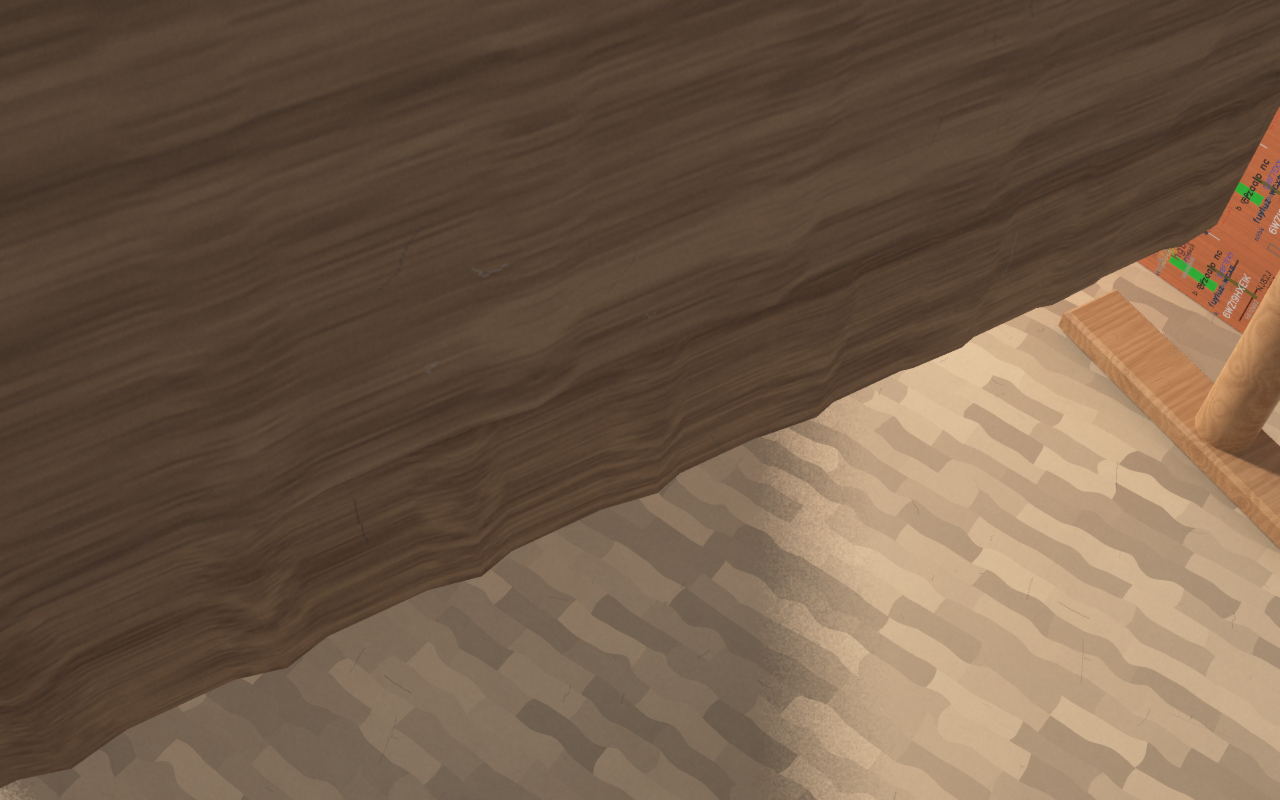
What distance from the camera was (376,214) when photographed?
0.22 metres

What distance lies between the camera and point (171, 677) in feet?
1.12

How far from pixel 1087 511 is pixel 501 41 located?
41.5 cm

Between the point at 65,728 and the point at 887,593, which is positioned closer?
the point at 65,728

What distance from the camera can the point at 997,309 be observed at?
432 mm

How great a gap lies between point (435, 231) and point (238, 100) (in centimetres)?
4.5

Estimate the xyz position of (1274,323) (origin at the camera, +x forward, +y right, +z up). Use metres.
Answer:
(0.512, 0.228, 0.027)

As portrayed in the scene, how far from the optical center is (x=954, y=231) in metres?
0.38

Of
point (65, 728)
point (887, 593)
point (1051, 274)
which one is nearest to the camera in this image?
point (65, 728)

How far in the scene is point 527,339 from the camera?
0.26 meters

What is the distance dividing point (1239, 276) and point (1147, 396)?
0.07 meters

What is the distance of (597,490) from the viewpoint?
1.258 feet

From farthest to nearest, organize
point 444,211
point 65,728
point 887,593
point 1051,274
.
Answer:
point 887,593
point 1051,274
point 65,728
point 444,211

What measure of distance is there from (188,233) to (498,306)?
0.06 m

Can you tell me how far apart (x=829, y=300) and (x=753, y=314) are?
2.4 centimetres

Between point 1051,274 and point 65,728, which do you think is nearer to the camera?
point 65,728

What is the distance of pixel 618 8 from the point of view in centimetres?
21.3

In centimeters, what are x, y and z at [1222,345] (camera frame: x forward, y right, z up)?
(61.6, 25.2, 2.4)

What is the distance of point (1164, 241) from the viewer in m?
0.46

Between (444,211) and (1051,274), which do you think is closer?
(444,211)

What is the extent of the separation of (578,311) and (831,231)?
0.06 meters

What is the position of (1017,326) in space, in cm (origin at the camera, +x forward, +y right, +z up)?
(61.7, 16.4, 3.2)

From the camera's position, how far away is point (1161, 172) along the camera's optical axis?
1.387ft
